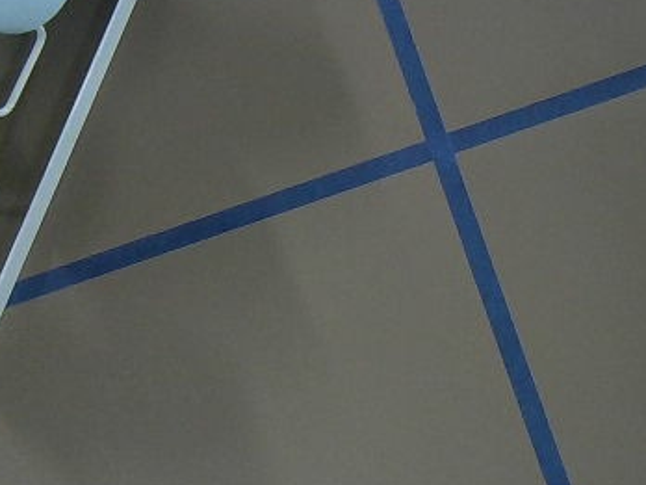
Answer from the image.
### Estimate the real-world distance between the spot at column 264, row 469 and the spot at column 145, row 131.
16.3 cm

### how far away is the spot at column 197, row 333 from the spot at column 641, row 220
20.7 cm

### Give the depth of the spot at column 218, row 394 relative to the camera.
39.9 cm

